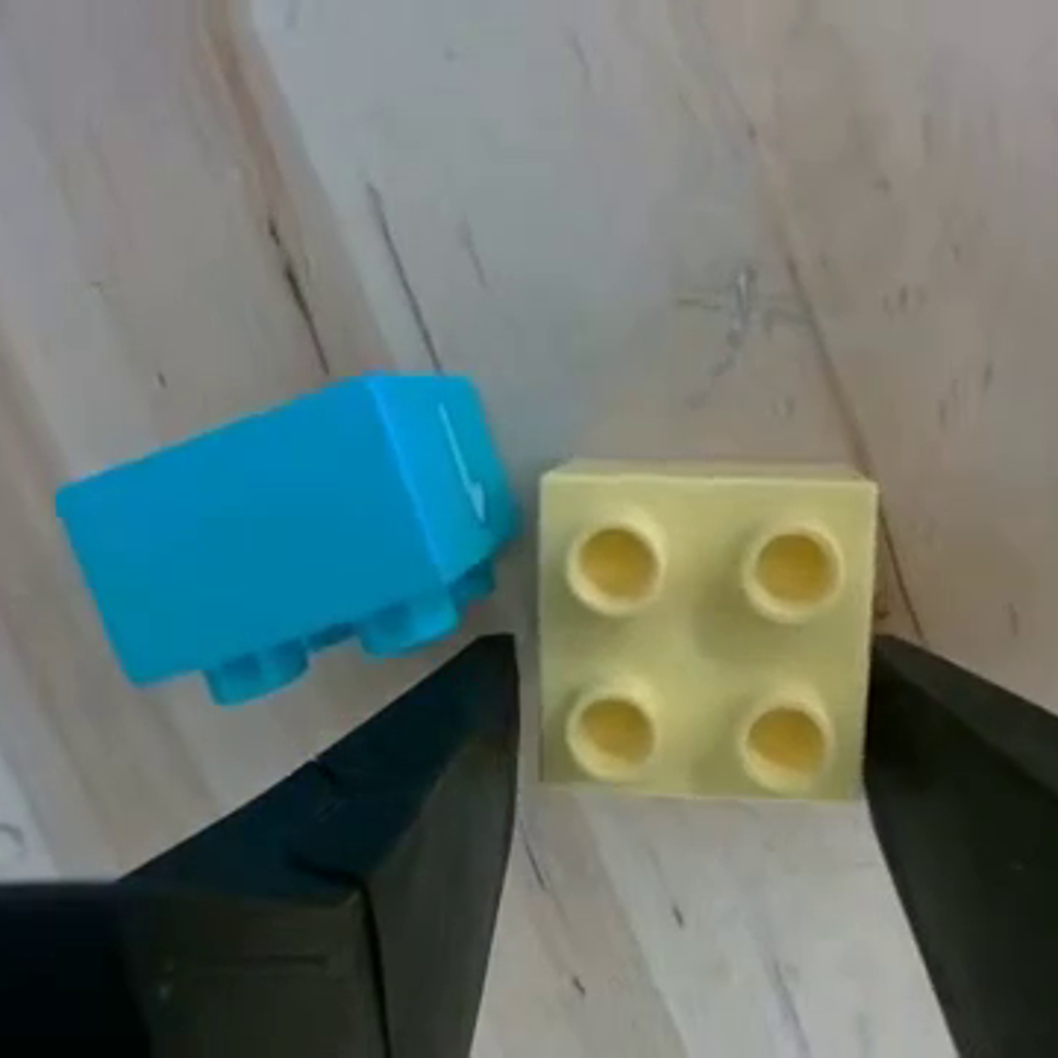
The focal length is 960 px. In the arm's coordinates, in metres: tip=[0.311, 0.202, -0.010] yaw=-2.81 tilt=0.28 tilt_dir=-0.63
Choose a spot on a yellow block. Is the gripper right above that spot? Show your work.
Yellow block: pixel (706, 624)
Going straight down, the gripper lands at: (709, 688)
Error right in the image ~ 0.001 m
Error up in the image ~ 0.013 m
Image right, in the arm's axes = (cos(yaw), sin(yaw)) = (cos(-2.81), sin(-2.81)) = (-0.946, -0.326)
Image up, in the arm's axes = (-sin(yaw), cos(yaw)) = (0.326, -0.946)
Move = error right * image right + error up * image up = 0.001 * (-0.946, -0.326) + 0.013 * (0.326, -0.946) = (0.003, -0.013) m
Goal = tip + move = (0.311, 0.202) + (0.003, -0.013) = (0.314, 0.189) m
Distance to move = sqrt(0.003**2 + (-0.013)**2) = 0.013 m
Lined up (within 0.02 m)? 0.013 < 0.02, so yes
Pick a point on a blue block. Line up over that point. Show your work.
Blue block: pixel (280, 542)
Going straight down, the gripper lands at: (709, 688)
Error right in the image ~ -0.032 m
Error up in the image ~ 0.022 m
Image right, in the arm's axes = (cos(yaw), sin(yaw)) = (cos(-2.81), sin(-2.81)) = (-0.946, -0.326)
Image up, in the arm's axes = (-sin(yaw), cos(yaw)) = (0.326, -0.946)
Move = error right * image right + error up * image up = -0.032 * (-0.946, -0.326) + 0.022 * (0.326, -0.946) = (0.037, -0.010) m
Goal = tip + move = (0.311, 0.202) + (0.037, -0.010) = (0.348, 0.192) m
Distance to move = sqrt(0.037**2 + (-0.010)**2) = 0.038 m
Lined up before the move (within 0.02 m)? 0.038 >= 0.02, so no
